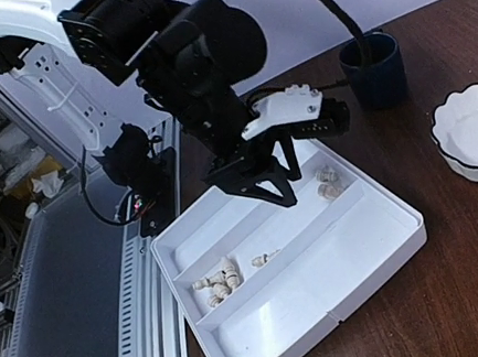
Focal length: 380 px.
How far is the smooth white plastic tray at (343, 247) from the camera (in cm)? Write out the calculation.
Real span ≈ 26.9 cm
Edges: (192, 328), (367, 176)
Span in the image = √((367 - 192)² + (328 - 176)²) = 232 px
Distance = focal length × real span / span in the image = 380 × 26.9 / 232 = 44.1 cm
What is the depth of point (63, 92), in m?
0.446
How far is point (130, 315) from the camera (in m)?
0.515
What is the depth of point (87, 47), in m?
0.268
